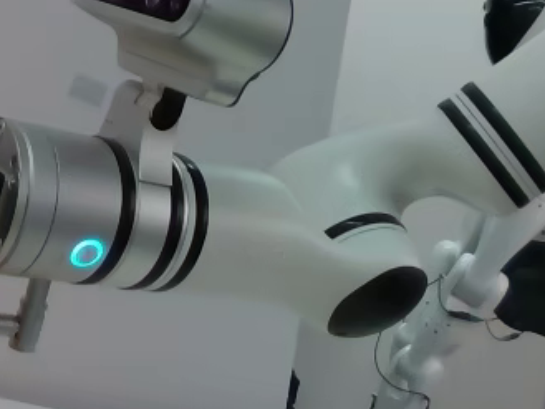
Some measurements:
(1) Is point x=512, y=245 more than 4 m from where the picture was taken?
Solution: Nope.
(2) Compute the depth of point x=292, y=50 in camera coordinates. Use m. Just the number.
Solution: 0.82
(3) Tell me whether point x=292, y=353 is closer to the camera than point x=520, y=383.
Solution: Yep.
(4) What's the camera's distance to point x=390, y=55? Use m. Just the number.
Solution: 2.32
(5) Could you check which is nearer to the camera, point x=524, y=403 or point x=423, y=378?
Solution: point x=423, y=378
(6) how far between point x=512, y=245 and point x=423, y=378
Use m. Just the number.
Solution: 0.29
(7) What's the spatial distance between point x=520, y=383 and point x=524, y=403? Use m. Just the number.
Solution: 0.04
